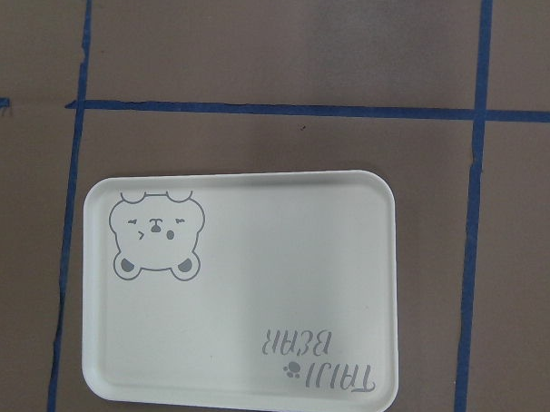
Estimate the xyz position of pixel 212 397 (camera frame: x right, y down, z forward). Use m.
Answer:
(-0.061, 0.187, 0.407)

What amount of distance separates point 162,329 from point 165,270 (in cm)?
5.9

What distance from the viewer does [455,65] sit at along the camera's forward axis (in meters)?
0.388

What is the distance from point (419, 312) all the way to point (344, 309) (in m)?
0.068

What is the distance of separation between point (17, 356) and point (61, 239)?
13.6cm

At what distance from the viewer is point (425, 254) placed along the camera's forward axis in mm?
383

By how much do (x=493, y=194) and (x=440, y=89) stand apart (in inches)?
4.24

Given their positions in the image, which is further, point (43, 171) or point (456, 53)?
point (43, 171)

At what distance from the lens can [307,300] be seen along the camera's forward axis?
0.399 m

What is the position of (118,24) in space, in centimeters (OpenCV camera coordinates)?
(-16.8, -19.4, 45.1)

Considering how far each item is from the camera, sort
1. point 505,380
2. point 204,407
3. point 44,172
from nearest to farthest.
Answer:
point 505,380
point 204,407
point 44,172

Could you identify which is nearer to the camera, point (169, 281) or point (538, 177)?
point (538, 177)

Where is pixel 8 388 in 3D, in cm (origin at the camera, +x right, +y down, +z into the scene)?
(-28.9, 19.8, 45.2)

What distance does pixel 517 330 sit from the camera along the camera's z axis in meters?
0.367

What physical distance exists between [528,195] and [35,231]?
1.620ft

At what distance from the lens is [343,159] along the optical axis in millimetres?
401

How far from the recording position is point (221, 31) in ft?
1.410

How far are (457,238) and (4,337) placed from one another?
48.2 cm

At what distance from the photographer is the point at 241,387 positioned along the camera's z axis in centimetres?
40.5

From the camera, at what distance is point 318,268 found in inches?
15.68

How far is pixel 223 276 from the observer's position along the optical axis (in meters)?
0.414

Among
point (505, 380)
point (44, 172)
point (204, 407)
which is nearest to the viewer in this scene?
point (505, 380)

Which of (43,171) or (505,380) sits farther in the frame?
(43,171)
